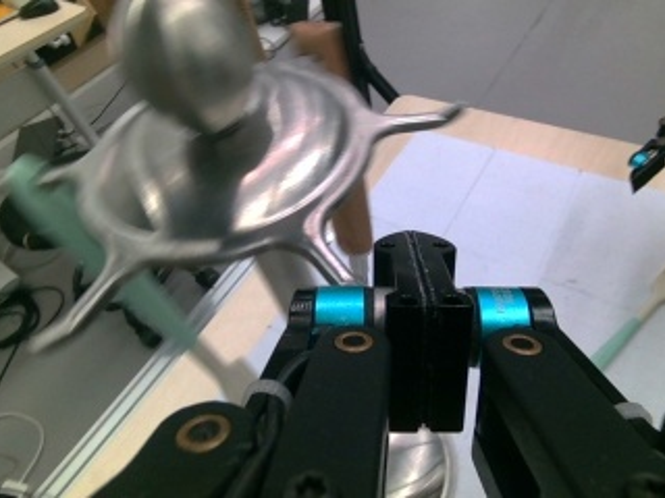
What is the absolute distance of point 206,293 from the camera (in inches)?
55.00

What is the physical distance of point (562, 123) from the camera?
154.1 cm

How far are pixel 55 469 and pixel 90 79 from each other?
6.265 feet

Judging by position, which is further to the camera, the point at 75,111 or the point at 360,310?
the point at 75,111

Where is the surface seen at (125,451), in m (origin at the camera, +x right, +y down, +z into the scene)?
(-0.224, 0.220, 0.506)

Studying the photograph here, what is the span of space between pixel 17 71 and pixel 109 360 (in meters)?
1.04

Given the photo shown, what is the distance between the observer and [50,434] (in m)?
1.24

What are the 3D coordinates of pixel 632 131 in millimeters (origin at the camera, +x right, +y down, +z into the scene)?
(1024, -401, 1456)

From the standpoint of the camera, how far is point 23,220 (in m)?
1.09

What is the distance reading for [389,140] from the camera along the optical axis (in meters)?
0.72

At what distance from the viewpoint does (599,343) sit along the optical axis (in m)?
0.45

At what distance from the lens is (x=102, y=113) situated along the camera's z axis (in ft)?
7.02

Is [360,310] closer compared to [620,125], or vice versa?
[360,310]

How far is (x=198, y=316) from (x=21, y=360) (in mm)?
535

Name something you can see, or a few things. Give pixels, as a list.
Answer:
- crown (227, 175)

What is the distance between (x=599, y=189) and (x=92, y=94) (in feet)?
7.76

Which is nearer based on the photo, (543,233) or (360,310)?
(360,310)

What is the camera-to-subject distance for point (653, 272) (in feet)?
1.59
